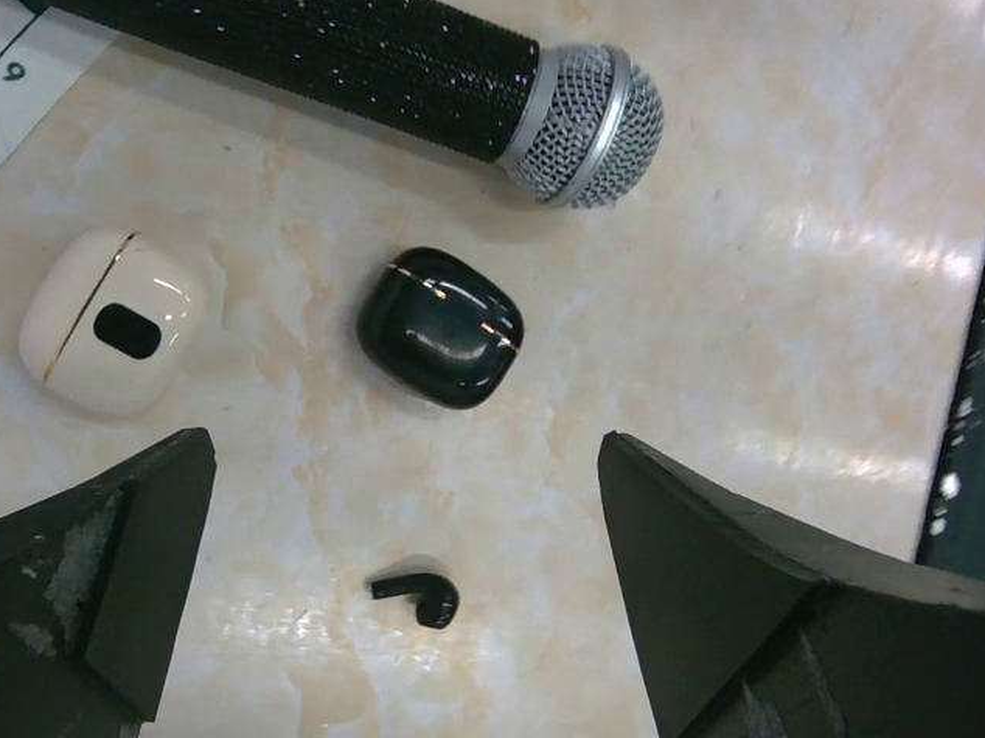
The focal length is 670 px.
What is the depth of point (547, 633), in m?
0.256
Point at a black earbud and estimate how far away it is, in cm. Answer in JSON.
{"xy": [429, 586], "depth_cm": 23.5}
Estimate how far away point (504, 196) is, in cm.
24.1
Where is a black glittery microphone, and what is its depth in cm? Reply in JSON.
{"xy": [552, 112], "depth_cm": 19.6}
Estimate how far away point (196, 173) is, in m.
0.219
